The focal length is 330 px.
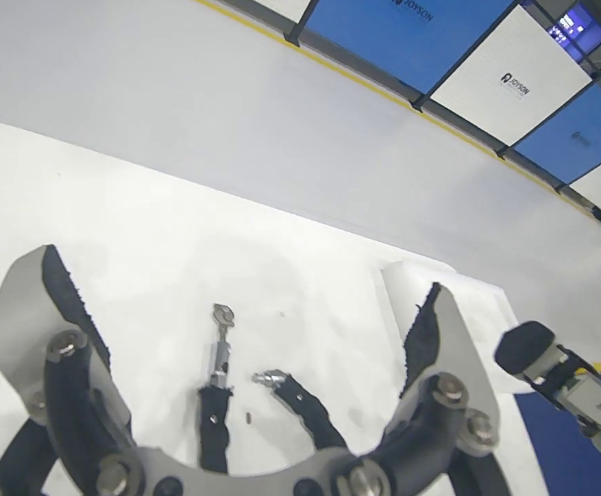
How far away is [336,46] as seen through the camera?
2893 millimetres

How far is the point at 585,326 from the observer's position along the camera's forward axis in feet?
9.662

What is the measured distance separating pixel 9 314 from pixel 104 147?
1436 mm

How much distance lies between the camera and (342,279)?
0.531 m

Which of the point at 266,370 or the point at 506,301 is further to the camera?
the point at 506,301

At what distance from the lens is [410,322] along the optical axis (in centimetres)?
53.5

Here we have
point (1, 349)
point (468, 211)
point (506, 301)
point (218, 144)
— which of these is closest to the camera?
point (1, 349)

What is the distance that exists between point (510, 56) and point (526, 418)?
322.6cm

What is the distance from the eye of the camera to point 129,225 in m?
0.358

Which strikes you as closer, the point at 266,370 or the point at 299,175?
the point at 266,370

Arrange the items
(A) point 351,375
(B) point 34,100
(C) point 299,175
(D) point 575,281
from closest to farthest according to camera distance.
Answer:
(A) point 351,375, (B) point 34,100, (C) point 299,175, (D) point 575,281

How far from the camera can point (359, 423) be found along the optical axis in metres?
0.401

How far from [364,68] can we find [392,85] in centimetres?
37.3

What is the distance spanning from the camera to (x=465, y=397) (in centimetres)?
8.3

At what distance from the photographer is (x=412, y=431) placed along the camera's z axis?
7.4 centimetres

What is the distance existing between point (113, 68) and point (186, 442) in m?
1.835

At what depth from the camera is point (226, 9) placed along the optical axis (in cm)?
248.8

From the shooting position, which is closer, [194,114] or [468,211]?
[194,114]

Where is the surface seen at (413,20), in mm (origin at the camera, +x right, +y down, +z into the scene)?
(903, -1820, 2806)

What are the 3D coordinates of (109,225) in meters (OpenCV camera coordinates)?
(-0.216, -0.026, 0.342)

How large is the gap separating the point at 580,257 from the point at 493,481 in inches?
184.63

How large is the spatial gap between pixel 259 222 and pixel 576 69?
419.5 cm

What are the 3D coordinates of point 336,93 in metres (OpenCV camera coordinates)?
(0.284, -1.228, 2.722)
